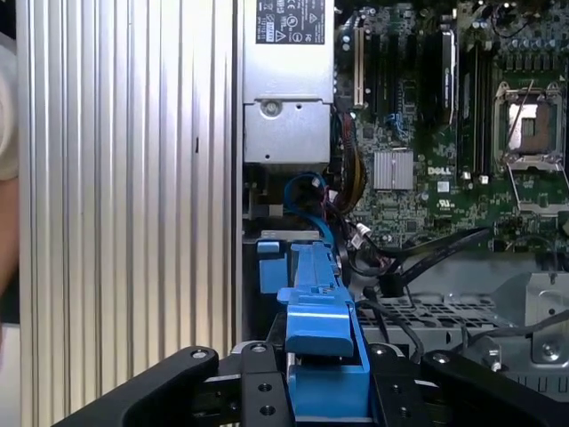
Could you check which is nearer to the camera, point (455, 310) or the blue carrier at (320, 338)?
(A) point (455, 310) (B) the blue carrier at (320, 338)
B
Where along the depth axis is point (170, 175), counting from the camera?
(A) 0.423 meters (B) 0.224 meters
A
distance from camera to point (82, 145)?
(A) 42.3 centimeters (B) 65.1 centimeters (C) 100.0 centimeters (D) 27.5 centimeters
A
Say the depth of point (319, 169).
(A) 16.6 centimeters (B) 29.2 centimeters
B
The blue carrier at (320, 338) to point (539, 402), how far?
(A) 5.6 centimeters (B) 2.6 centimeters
A
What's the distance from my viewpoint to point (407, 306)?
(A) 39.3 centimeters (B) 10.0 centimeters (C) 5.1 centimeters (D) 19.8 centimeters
A
